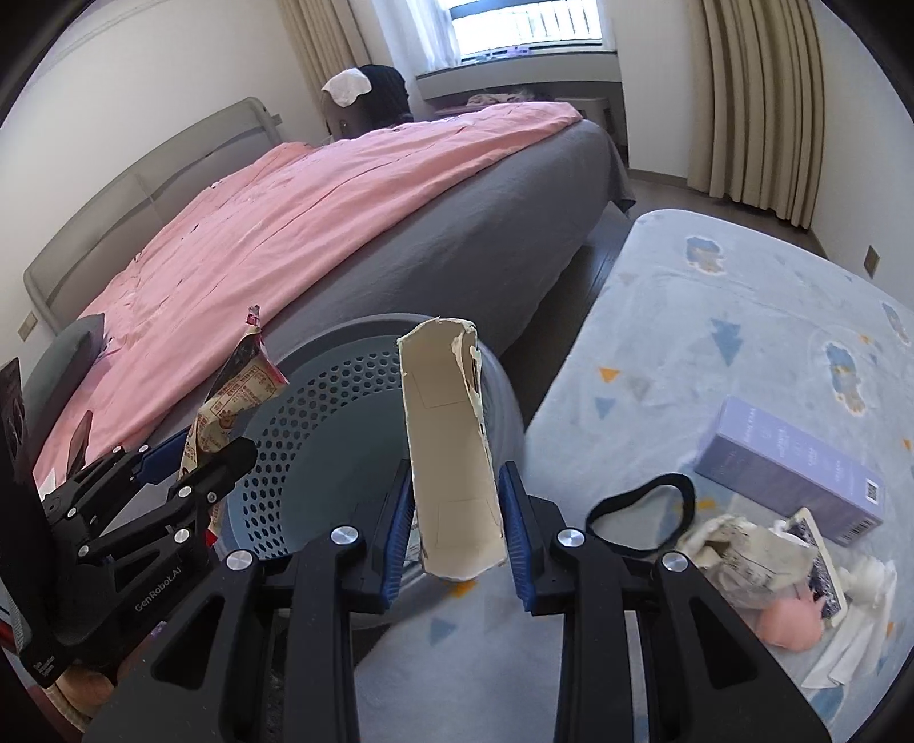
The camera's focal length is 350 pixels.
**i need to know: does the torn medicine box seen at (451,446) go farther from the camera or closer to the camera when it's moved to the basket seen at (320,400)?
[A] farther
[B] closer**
A

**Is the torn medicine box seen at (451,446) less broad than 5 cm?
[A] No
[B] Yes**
B

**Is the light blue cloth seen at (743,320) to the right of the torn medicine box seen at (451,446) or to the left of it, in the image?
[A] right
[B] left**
A

